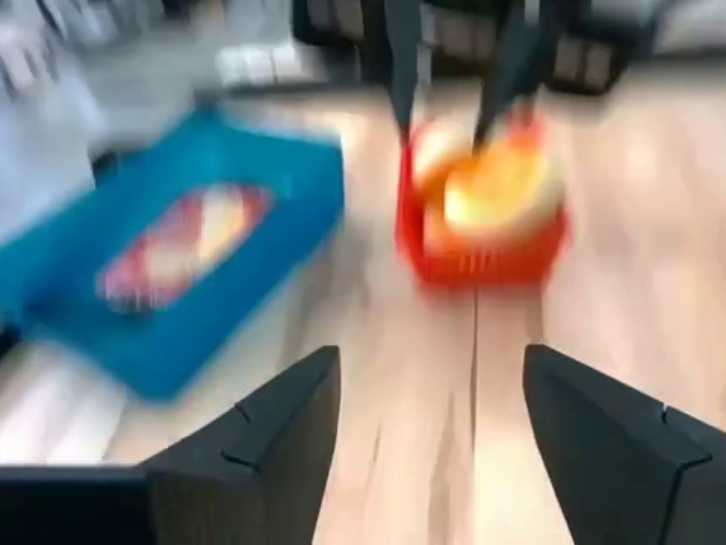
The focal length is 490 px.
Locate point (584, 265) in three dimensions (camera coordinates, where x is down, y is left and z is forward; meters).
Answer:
(-0.005, -0.165, 0.356)

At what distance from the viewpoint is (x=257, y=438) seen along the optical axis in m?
0.065

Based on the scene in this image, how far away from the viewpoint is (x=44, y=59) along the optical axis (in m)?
3.854

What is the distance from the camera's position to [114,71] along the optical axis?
3437 millimetres

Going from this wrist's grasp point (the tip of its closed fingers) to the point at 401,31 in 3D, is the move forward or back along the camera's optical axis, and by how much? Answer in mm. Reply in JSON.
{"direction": "forward", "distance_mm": 118}

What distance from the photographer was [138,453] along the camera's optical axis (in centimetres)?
31.2

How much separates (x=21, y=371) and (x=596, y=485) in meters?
0.429

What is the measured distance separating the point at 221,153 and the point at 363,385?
1.017ft

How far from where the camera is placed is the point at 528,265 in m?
0.325

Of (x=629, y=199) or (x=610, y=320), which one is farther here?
(x=629, y=199)

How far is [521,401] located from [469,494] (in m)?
0.064

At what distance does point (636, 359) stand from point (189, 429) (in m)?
0.284

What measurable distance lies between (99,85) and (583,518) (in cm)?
387.5

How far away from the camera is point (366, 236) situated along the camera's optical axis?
425 millimetres

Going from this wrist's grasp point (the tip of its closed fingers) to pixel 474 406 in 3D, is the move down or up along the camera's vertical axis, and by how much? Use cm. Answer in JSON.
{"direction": "down", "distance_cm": 6.1}

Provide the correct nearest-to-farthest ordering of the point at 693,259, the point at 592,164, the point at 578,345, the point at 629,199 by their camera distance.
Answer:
1. the point at 578,345
2. the point at 693,259
3. the point at 629,199
4. the point at 592,164

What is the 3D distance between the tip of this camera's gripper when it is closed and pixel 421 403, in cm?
20.2

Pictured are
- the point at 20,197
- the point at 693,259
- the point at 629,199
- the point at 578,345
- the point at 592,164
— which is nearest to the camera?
the point at 578,345

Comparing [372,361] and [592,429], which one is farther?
[372,361]

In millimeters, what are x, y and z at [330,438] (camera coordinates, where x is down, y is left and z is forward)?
(32, 6, 95)

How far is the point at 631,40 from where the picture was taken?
238 millimetres

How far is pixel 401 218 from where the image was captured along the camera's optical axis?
1.134ft

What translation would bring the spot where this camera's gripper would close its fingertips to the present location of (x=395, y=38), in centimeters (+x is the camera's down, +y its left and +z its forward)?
(-12.8, 0.1, 11.7)

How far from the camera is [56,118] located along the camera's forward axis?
3.005 metres

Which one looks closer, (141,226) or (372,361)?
(372,361)

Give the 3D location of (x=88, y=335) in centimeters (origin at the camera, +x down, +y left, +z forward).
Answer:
(4.9, 21.4, 39.3)

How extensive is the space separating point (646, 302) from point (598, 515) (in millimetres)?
293
